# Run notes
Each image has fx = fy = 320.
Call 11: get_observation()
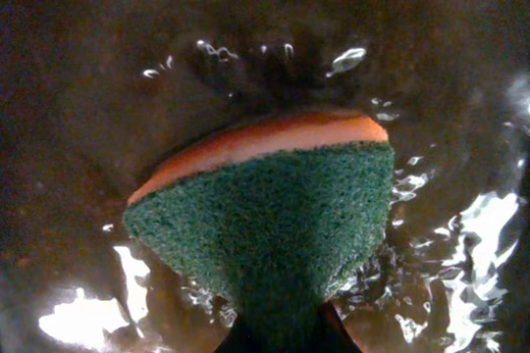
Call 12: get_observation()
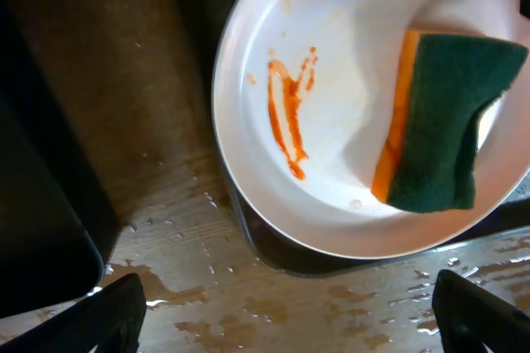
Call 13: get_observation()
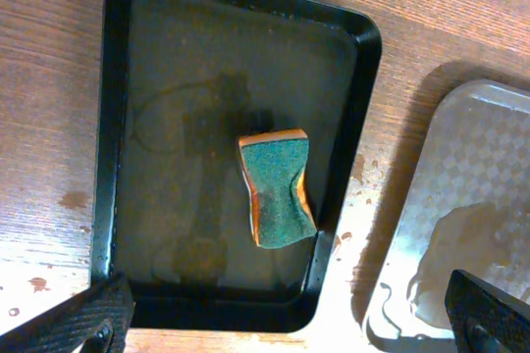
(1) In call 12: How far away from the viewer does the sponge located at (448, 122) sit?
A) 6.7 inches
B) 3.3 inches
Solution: A) 6.7 inches
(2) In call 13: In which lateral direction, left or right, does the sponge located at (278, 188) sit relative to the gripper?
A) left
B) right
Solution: A) left
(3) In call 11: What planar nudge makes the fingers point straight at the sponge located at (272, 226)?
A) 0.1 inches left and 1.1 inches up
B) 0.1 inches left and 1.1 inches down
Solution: A) 0.1 inches left and 1.1 inches up
